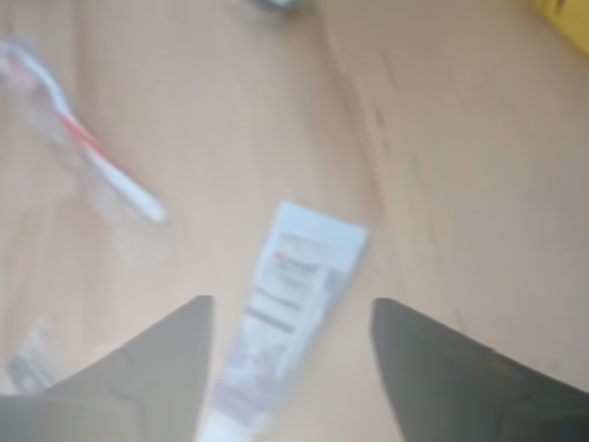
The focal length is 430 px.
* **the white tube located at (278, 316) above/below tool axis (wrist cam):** 2.3cm down
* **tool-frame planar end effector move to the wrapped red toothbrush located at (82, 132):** 10.1cm left and 3.1cm up
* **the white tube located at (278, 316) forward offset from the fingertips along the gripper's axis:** 3.8cm
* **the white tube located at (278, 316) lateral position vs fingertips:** 0.5cm left
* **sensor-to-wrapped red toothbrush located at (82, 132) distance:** 21.3cm
